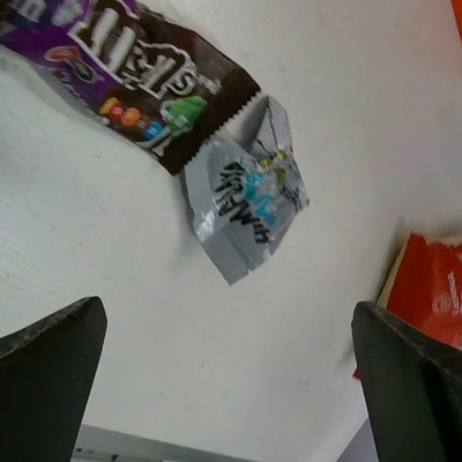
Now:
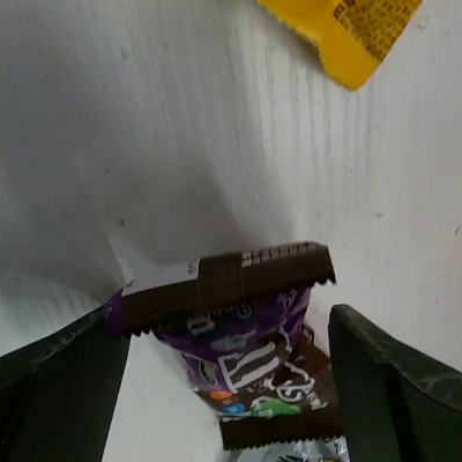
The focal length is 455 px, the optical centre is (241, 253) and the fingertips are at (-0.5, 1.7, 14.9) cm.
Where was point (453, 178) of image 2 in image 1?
out of view
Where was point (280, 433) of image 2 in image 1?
[204, 131]
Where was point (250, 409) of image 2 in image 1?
[165, 123]
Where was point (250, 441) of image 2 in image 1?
[187, 156]
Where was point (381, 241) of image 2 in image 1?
out of view
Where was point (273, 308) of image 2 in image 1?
out of view
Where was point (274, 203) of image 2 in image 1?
out of view
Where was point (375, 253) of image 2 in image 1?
out of view
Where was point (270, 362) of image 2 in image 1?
[125, 32]
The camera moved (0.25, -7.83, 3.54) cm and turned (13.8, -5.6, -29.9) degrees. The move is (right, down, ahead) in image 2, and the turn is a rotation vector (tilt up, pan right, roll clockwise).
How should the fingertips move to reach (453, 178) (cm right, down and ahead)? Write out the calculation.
Match in image 1: out of view, so can't triangulate
Depth ≈ 16.8 cm
Right of the camera = (x - centre x) × depth / focal length = (453 - 241) × 16.8 / 455 = 7.8 cm
Down from the camera = (y - centre y) × depth / focal length = (178 - 253) × 16.8 / 455 = -2.8 cm
Offset = (right, down, depth) - fingertips = (7.8, -2.8, 16.8) - (-0.5, 1.7, 14.9) = (8.3, -4.5, 1.9) cm
If I closed now, would that point be between the fingertips? no
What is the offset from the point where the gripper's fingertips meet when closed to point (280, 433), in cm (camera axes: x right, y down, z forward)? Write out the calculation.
Match in image 1: (204, 131)
Lens distortion: small
With the camera's turn undone = (204, 131) rotated by (-13.8, 5.6, 29.9) degrees = (283, 248)
Disparity in y = 248 - 433 = -185 px
Pixels from centre = 248 - 253 = -5 px
Depth = (focal length × move down - pixels from centre × move ahead) / disparity = (455 × (-7.83) - (-5) × 3.54) / (-185) = (-3562.65 - (-17.7)) / (-185) = -3544.95 / (-185) = 19.2 cm
Right of the camera = (x - centre x) × depth / focal length = (280 - 241) × 19.2 / 455 = 1.6 cm
Down from the camera = (y - centre y) × depth / focal length = (433 - 253) × 19.2 / 455 = 7.6 cm
Offset = (right, down, depth) - fingertips = (1.6, 7.6, 19.2) - (-0.5, 1.7, 14.9) = (2.1, 5.9, 4.3) cm
If I closed now, would that point be between the fingertips? no
